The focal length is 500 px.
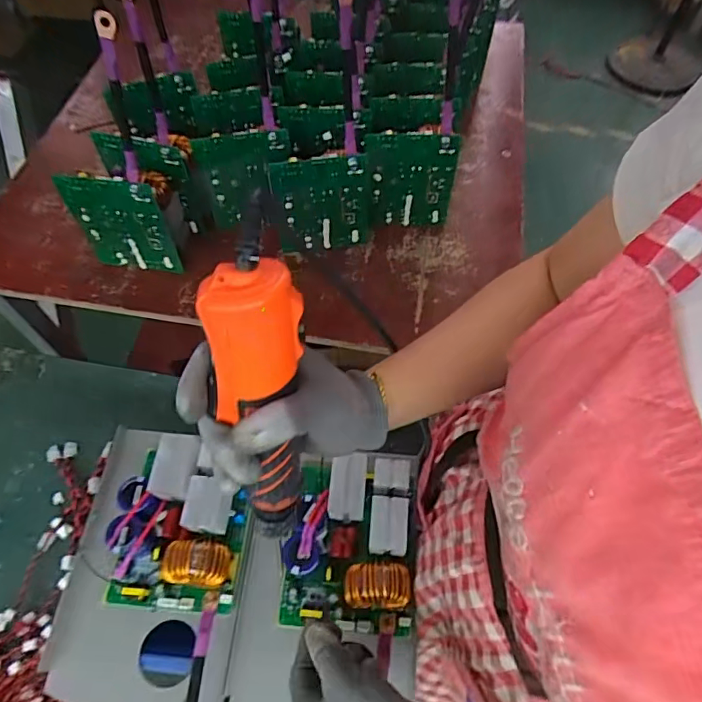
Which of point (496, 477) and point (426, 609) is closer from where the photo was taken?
point (496, 477)

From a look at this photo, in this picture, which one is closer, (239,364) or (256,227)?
(239,364)

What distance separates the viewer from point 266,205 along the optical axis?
2.298 feet

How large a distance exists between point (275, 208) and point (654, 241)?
577 millimetres

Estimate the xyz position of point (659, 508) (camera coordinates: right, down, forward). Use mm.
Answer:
(115, 58, 186)

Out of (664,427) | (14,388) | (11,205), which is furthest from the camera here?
(11,205)

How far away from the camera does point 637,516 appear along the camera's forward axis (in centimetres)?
19.0

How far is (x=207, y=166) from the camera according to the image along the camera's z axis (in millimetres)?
632

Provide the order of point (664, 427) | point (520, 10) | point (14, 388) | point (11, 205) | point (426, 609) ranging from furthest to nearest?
point (520, 10) > point (11, 205) > point (14, 388) > point (426, 609) > point (664, 427)

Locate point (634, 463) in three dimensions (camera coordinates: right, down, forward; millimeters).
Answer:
(112, 45, 198)

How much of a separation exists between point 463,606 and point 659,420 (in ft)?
0.806

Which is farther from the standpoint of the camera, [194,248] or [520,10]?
[520,10]

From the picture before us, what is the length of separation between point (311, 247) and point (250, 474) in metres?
0.471

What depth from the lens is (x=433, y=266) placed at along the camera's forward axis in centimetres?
71.0

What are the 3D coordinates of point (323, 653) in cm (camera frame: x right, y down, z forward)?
(-2.0, 22.2, 36.8)

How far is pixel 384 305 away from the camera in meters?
0.677

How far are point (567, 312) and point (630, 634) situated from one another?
0.139 meters

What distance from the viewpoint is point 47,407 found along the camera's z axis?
655 mm

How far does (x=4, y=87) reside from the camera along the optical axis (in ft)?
2.576

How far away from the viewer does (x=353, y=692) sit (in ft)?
1.102

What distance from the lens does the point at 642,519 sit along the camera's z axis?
0.188 m

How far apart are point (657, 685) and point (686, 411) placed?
0.094m

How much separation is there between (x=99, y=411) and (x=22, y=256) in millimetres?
244
